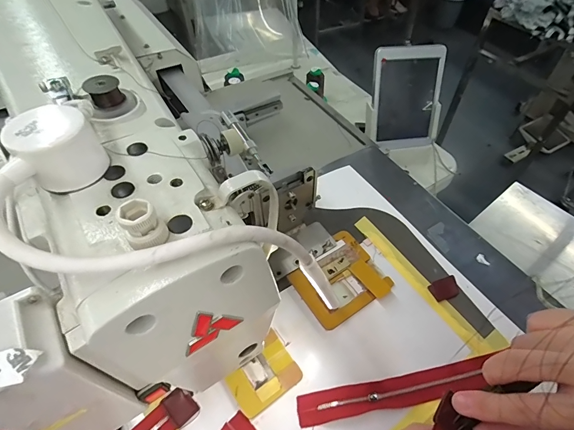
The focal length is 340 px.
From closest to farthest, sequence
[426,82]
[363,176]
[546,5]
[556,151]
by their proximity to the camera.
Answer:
1. [363,176]
2. [426,82]
3. [546,5]
4. [556,151]

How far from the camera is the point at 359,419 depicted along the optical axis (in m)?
0.349

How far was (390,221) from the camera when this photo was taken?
51.4 cm

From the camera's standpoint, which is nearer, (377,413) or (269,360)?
(377,413)

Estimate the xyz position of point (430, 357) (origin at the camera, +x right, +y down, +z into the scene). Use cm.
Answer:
(17.3, 17.1, 38.9)

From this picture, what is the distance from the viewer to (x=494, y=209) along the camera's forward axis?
2.907 ft

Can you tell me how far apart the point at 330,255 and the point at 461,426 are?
0.271 metres

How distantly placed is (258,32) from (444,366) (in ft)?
2.954

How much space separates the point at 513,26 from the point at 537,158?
0.976m

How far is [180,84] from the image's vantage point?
658mm

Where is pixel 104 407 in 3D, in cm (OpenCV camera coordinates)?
(-11.2, 11.9, 22.3)

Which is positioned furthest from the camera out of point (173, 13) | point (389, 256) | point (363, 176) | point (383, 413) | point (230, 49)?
point (173, 13)

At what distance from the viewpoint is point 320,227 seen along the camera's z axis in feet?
1.625

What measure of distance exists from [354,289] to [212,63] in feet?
2.545

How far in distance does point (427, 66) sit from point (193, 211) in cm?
63.4

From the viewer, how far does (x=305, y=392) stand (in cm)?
37.0

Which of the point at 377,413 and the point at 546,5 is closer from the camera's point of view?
the point at 377,413

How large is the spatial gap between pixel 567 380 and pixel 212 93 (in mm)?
747

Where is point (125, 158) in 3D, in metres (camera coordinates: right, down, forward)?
(-0.101, -0.036, 0.226)

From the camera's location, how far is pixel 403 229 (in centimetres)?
50.3

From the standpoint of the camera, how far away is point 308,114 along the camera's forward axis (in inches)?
27.84

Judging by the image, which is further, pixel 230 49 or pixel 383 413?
pixel 230 49

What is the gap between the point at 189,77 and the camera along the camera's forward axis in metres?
0.709
